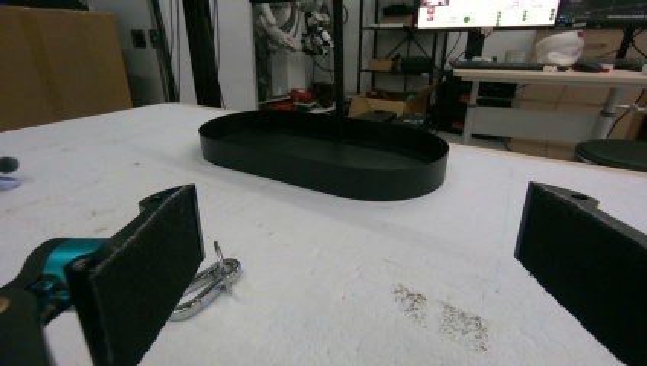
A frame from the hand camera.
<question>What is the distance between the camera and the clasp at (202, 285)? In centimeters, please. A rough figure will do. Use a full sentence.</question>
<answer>Looking through the camera, the clasp at (202, 285) is about 19 cm away.</answer>
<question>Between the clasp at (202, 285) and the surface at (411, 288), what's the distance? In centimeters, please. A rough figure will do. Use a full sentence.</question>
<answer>The straight-line distance between the clasp at (202, 285) and the surface at (411, 288) is 12 cm.</answer>
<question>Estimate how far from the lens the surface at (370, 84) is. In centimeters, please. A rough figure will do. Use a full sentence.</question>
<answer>From where the picture was taken, the surface at (370, 84) is about 331 cm away.</answer>
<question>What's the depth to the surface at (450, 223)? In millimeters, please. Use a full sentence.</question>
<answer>The depth of the surface at (450, 223) is 255 mm.</answer>
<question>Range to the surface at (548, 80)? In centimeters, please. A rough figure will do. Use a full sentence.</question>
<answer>The distance from the camera to the surface at (548, 80) is 120 cm.</answer>
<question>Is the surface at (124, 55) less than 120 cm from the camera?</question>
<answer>Nope</answer>
